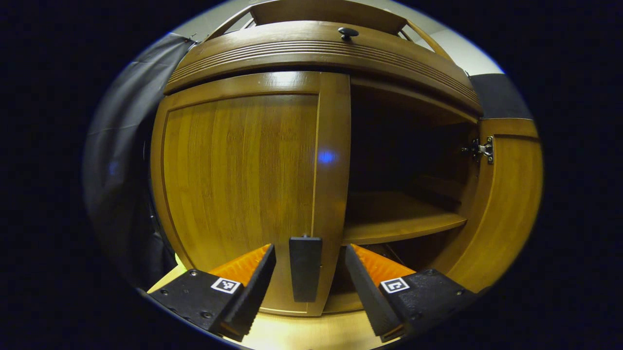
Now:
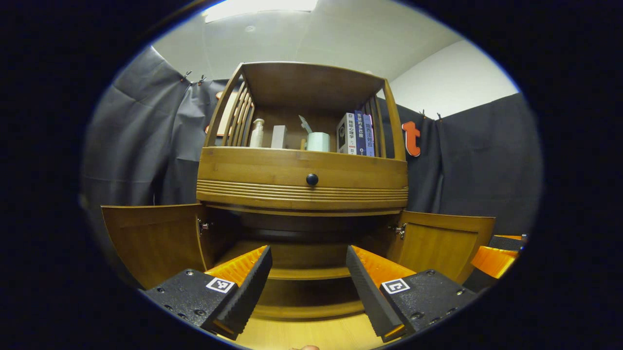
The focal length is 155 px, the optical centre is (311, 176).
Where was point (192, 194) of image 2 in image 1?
hidden
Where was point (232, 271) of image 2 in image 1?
on the gripper
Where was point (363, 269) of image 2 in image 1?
on the gripper
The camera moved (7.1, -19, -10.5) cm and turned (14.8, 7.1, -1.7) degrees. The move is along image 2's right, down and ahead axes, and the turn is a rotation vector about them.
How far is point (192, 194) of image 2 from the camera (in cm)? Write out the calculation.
Same point in image 1: hidden, so can't triangulate
Estimated depth ≈ 53.3 cm
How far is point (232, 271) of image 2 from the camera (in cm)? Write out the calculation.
Same point in image 1: it moves with the camera, so can't triangulate
Estimated depth ≈ 8.1 cm
